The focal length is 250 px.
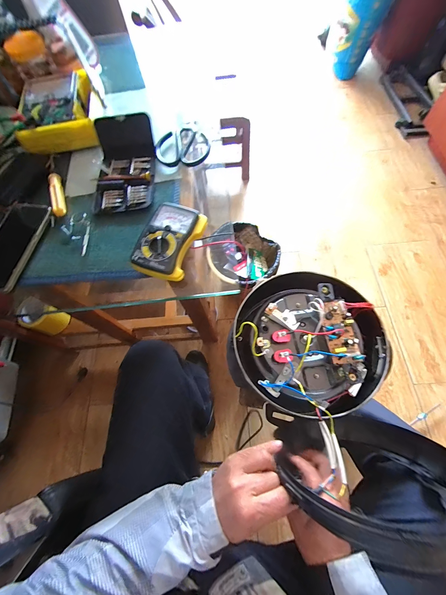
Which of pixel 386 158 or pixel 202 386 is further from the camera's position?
pixel 386 158

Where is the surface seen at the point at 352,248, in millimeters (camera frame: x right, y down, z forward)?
(582, -220, 1113)

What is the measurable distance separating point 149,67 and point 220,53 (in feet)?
1.43

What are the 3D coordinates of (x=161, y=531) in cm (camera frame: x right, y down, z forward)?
(-7.7, 29.6, 31.5)

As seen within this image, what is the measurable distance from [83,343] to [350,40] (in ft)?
7.46

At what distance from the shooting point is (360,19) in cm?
144.8

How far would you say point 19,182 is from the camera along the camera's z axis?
43.1 cm

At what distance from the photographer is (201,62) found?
3.935 feet

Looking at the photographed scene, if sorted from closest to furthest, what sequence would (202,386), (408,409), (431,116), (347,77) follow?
(202,386) < (408,409) < (431,116) < (347,77)

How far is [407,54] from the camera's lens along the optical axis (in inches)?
59.01

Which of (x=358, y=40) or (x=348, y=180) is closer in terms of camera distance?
(x=348, y=180)

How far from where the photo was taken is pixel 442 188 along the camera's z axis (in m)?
1.22

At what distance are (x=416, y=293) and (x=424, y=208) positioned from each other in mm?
486

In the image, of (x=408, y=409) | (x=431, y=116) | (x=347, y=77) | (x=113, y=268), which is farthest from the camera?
(x=347, y=77)

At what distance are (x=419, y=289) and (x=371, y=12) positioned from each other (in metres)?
1.66

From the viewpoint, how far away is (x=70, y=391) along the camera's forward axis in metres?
0.93

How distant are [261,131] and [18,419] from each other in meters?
1.82

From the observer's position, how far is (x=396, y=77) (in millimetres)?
1577

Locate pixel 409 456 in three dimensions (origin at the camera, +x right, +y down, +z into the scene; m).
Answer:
(0.316, 0.269, 0.419)

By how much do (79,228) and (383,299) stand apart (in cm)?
111.4

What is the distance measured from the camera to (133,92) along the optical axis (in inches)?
39.84

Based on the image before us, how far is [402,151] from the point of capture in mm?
1335

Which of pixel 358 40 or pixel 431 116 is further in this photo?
pixel 358 40
